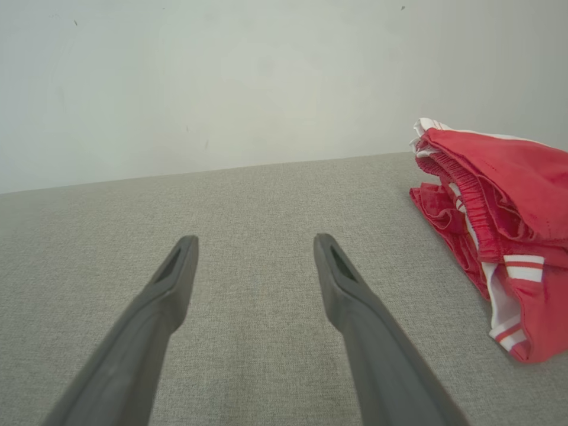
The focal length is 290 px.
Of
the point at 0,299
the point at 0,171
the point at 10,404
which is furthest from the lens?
the point at 0,171

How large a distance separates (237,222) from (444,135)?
0.680ft

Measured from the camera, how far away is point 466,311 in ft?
0.655

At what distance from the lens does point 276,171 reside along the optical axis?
43.7 centimetres

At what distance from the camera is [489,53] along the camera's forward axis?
0.562 m

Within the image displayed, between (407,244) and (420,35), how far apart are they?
47.0cm

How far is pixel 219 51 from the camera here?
54.4cm

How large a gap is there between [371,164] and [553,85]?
1.530ft

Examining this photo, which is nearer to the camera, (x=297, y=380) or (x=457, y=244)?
(x=297, y=380)

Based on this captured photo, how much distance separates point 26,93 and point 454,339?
2.624 feet

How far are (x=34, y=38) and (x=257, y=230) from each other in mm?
602

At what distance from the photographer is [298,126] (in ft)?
2.008

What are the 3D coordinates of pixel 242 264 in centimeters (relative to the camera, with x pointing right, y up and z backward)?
(-3.6, -4.5, -24.8)

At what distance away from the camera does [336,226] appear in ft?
0.940

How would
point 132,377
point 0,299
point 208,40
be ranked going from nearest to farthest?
point 132,377 < point 0,299 < point 208,40

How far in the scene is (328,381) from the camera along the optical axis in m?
0.167

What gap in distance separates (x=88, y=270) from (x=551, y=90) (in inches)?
33.16

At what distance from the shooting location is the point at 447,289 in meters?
0.215

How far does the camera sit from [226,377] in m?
0.171

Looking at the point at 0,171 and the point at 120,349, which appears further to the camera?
the point at 0,171

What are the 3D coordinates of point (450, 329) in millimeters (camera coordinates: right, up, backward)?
(110, -77, -189)

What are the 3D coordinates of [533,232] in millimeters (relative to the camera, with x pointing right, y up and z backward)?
(150, -12, -176)

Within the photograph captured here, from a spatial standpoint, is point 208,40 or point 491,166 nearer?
point 491,166
